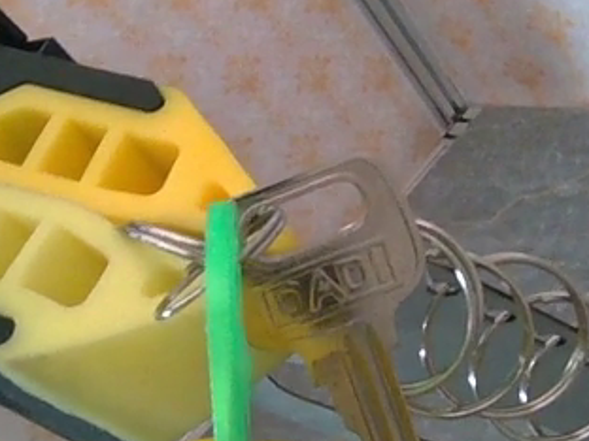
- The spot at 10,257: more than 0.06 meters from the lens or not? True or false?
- true
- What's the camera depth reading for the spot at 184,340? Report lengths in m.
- roughly 0.095 meters
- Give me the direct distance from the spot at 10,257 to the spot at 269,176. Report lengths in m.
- roughly 0.783 meters
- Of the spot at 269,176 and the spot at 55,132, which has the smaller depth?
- the spot at 55,132
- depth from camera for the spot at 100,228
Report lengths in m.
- roughly 0.101 meters
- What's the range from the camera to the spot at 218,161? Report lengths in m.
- roughly 0.108 meters
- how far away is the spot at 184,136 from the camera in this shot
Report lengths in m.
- roughly 0.111 meters
